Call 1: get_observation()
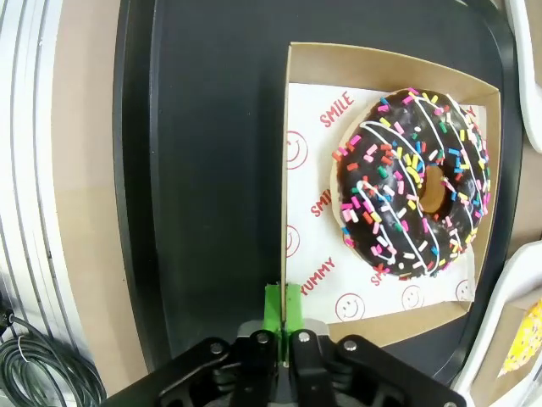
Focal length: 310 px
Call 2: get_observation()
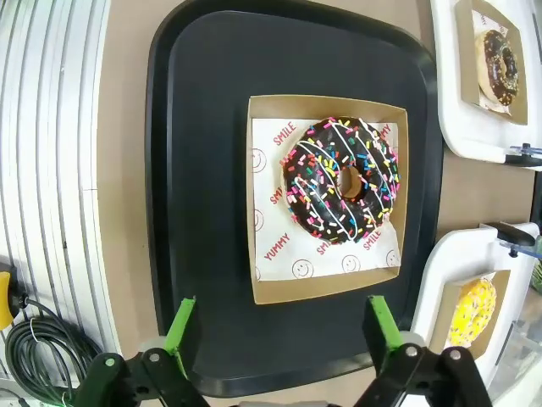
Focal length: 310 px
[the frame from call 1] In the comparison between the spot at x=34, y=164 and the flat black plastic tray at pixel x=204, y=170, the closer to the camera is the flat black plastic tray at pixel x=204, y=170.
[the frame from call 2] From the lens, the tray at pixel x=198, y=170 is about 21.1 centimetres away.
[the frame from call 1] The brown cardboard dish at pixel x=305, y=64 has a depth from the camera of 12.0 centimetres.
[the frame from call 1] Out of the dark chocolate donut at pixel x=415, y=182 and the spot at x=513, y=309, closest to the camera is the dark chocolate donut at pixel x=415, y=182.
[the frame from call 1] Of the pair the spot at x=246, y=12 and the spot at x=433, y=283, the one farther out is the spot at x=433, y=283.
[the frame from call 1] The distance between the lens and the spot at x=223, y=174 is 14.0 centimetres.
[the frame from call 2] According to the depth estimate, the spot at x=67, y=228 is 33.3 centimetres from the camera.
